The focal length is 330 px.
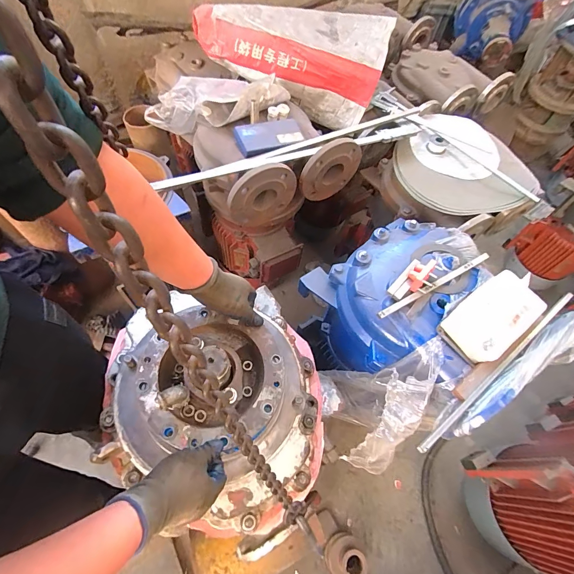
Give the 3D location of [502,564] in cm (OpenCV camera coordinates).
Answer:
(67.9, 87.7, 104.7)

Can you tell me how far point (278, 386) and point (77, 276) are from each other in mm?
921

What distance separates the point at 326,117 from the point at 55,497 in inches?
43.54

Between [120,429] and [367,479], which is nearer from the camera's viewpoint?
[120,429]

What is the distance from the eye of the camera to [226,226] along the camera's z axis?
1.108 metres

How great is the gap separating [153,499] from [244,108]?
794mm

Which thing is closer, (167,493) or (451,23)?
(167,493)

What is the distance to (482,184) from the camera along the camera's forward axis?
908 millimetres

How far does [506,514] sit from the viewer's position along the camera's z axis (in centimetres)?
95.1

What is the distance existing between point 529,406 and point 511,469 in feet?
1.785

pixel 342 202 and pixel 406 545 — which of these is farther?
pixel 342 202

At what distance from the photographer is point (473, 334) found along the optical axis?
584 mm

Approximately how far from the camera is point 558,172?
1837 mm

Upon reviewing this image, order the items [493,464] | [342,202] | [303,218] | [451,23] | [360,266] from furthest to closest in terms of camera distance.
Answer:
[451,23], [303,218], [342,202], [493,464], [360,266]

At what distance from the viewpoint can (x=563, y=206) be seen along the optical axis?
1.304 m

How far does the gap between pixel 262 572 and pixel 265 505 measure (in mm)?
431

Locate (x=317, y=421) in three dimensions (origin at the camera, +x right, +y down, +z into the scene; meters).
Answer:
(0.067, 0.291, 0.715)

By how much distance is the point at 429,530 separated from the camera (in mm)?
1105

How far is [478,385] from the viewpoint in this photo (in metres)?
0.548

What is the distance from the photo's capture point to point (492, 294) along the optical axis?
60.9 cm

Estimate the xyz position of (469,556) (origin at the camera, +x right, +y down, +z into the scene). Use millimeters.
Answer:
(589, 868, 1069)

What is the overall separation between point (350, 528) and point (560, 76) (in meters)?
2.397

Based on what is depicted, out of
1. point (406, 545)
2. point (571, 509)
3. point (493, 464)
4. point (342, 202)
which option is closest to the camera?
point (571, 509)
